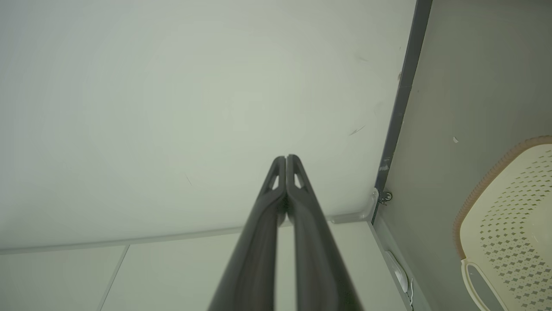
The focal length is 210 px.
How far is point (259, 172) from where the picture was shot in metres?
0.753

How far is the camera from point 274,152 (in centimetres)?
71.9

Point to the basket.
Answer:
[508,207]
